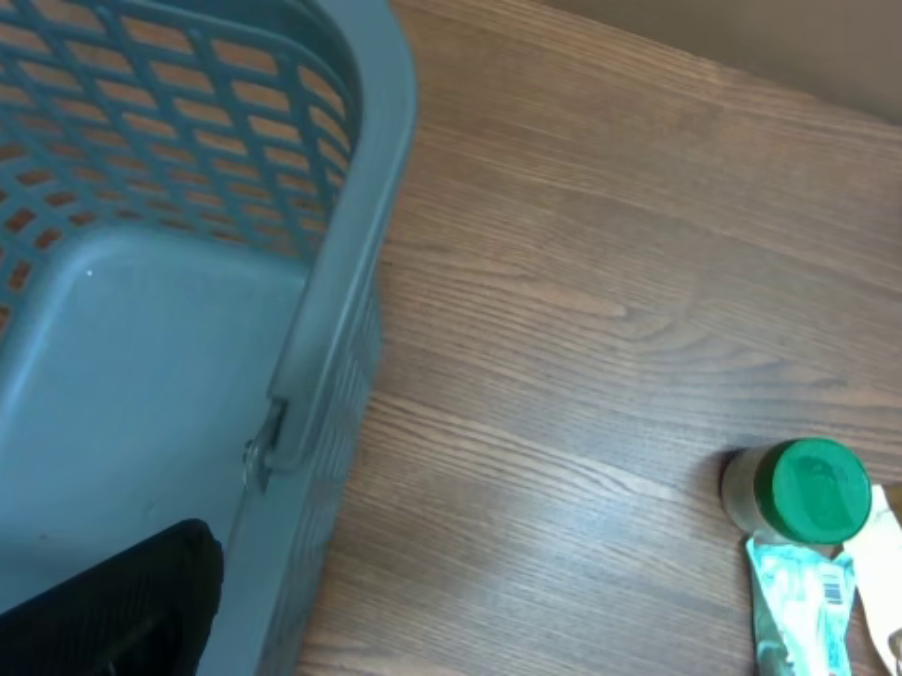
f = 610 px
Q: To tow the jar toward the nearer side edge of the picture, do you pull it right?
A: yes
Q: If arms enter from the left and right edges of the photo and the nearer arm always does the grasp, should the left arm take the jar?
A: no
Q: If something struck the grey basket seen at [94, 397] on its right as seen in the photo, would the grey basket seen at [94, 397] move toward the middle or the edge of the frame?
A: the edge
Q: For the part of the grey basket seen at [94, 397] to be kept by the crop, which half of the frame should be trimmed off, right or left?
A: right
